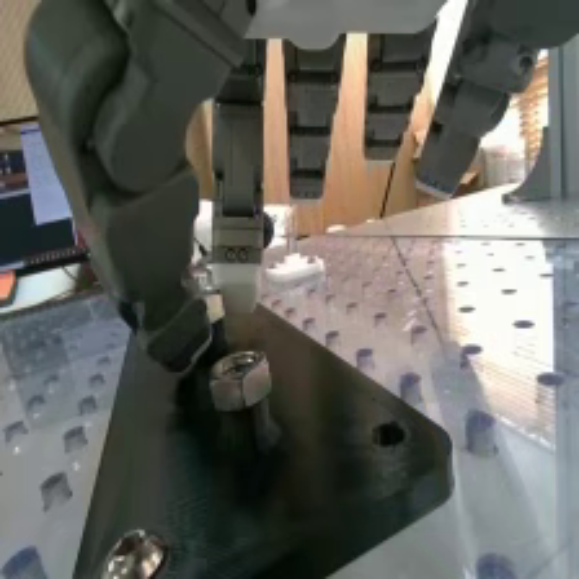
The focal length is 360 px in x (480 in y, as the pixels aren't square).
> how far away is the larger nut at pixel (241,381) from the camera in this shot
Give it in meters. Number only.
0.072
> Depth estimate for pixel (148,321), please. Give it in meters. Number only.
0.088
> I need to know which is nearer the camera, pixel (528,544) or pixel (432,254).
pixel (528,544)
> How far is pixel (564,99) from me, looking through this camera, in meters? Number only.
0.364
> From where the camera is, is pixel (489,370) the more distant one compared to pixel (518,500)? Write 1 for yes and 0 for no.
1
> Find the depth of pixel (378,474). Give it in meters. Number only.
0.064
> What is the Euclidean distance between the larger nut at pixel (241,381) and pixel (378,474), in meters? Number only.
0.030
